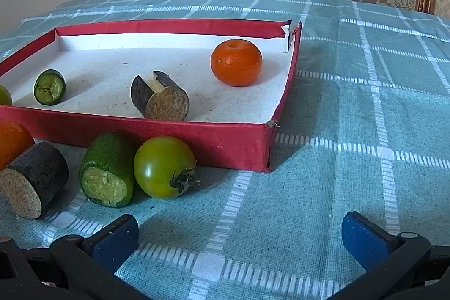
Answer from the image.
Between the checked tablecloth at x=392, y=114 and the green tomato, the one more in the foreground is the green tomato.
The real-world width of the green tomato is close to 33 mm.
Along the camera's viewing axis, the dark eggplant chunk is 145 mm out.
